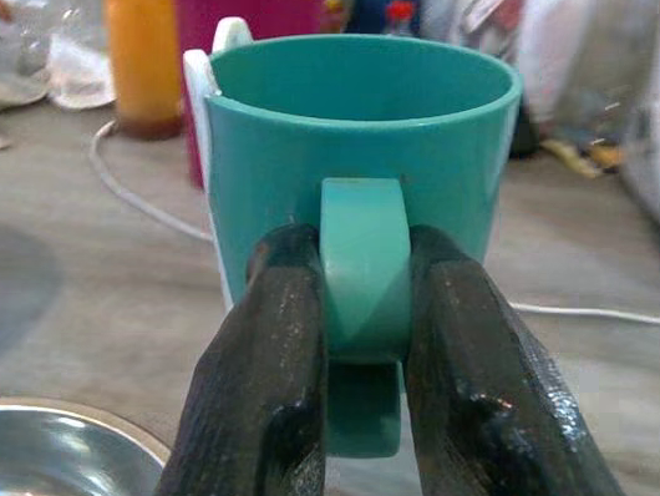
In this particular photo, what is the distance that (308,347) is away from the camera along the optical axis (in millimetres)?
62

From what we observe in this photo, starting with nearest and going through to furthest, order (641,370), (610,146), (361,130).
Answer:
1. (361,130)
2. (641,370)
3. (610,146)

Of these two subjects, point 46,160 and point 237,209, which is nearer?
point 237,209

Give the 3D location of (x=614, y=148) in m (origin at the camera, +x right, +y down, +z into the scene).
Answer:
(0.285, -0.099, 0.492)

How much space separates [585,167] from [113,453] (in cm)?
43.7

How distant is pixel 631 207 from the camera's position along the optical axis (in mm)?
394

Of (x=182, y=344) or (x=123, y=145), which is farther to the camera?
(x=123, y=145)

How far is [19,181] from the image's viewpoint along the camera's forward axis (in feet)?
1.126

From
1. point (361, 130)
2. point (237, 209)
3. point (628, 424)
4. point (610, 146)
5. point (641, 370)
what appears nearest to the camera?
point (361, 130)

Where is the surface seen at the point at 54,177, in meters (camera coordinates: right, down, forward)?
(-0.192, -0.049, 0.351)

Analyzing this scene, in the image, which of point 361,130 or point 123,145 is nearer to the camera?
point 361,130

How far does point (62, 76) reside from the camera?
0.486 meters

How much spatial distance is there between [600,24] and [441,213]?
1.466 ft

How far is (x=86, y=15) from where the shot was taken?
572mm

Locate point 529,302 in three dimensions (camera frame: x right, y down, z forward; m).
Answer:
(0.112, 0.030, 0.281)

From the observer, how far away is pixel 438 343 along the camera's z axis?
64mm

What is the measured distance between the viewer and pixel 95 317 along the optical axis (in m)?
0.239

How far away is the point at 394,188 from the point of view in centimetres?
9.5

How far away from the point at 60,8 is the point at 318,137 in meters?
0.617

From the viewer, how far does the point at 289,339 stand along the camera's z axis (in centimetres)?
6.3

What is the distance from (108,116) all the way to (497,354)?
46.2 cm

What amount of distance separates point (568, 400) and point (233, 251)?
0.306 ft

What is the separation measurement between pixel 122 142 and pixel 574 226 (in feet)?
1.170
